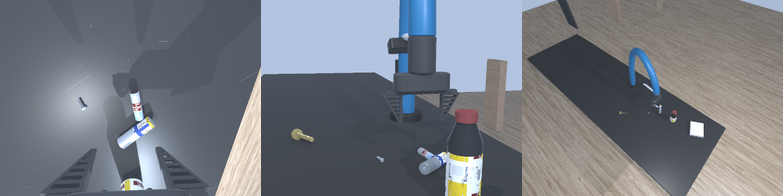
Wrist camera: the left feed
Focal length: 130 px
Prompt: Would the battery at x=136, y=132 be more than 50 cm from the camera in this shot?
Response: No

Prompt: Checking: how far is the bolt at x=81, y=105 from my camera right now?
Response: 20.9 cm

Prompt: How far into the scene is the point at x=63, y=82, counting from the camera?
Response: 19.8 cm

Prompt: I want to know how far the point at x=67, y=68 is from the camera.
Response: 19.0 cm

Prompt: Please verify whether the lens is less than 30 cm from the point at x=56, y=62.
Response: Yes

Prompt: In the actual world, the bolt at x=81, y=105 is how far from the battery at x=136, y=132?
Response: 9.9 cm

